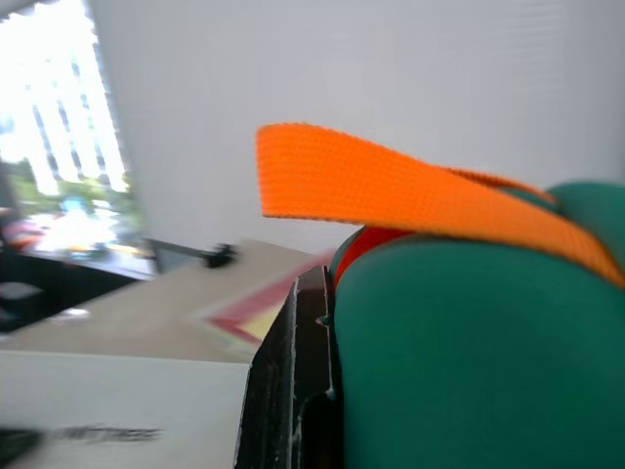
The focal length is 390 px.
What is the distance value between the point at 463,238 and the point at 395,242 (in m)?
0.011

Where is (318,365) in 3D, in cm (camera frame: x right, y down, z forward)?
(0.2, 2.1, 6.1)

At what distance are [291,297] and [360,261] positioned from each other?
0.015 m

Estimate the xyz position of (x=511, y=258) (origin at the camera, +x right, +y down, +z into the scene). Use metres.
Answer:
(0.033, 0.004, 0.061)

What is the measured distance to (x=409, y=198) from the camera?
64 millimetres

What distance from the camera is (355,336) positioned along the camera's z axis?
0.063 metres

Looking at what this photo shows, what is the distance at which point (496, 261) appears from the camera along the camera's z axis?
0.061 m

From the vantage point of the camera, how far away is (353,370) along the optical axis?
0.061m

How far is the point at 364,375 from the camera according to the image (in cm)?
6.0

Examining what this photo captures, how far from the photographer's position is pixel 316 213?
0.210 ft

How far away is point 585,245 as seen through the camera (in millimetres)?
65

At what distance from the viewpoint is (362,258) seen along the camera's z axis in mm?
72

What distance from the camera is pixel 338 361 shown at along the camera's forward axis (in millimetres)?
63

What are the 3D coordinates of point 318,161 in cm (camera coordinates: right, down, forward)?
(0.2, -1.2, 6.4)

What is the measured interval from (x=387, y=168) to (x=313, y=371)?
0.116 ft
